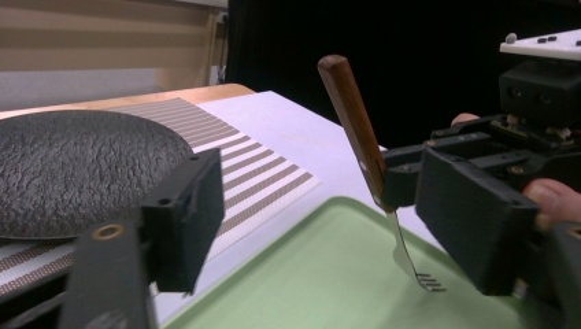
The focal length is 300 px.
Q1. What is the distance between the point at (376, 172) and the fork at (356, 129), measured point to point? Say it as you would aloud.
A1. Three centimetres.

Q2. Verify: the point at (162, 165) has smaller depth from the camera than the fork at (356, 129). (yes/no)
A2. No.

Q3. How far is the point at (398, 188) from where the picture was taken? Say it as you would aloud.
A3. Sixteen centimetres.

Q4. I want the one farther from the camera, the point at (106, 176) or the point at (518, 48).
A4. The point at (106, 176).

Q5. Is the point at (15, 206) nearer the camera than the point at (376, 172), or is it the reverse?
A5. The point at (376, 172).

